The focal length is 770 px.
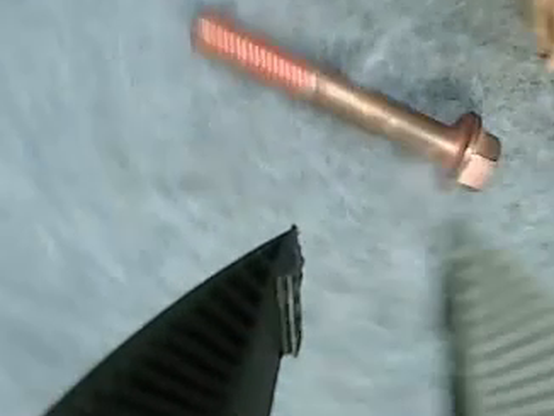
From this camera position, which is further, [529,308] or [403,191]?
[403,191]

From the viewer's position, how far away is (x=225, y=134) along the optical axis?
0.637 feet

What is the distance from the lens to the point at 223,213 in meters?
0.209

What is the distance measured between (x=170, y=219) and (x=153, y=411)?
121 mm

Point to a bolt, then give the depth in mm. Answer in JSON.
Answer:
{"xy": [339, 95], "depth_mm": 178}

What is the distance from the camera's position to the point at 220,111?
19.0 cm

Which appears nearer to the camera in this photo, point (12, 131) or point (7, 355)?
point (12, 131)

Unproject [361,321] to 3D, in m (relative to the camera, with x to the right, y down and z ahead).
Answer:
(0.025, 0.033, 0.225)

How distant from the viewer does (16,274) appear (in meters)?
0.235

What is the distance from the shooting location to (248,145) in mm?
195

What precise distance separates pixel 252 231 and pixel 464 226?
5.7 centimetres

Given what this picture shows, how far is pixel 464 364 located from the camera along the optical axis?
9.6cm

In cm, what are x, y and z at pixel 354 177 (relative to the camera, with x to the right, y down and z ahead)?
(2.0, -0.8, 19.5)

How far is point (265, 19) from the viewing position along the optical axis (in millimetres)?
173

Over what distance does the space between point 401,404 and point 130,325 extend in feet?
0.286

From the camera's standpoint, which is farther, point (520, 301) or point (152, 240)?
point (152, 240)

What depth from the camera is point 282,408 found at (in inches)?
9.94

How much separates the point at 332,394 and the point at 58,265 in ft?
0.300
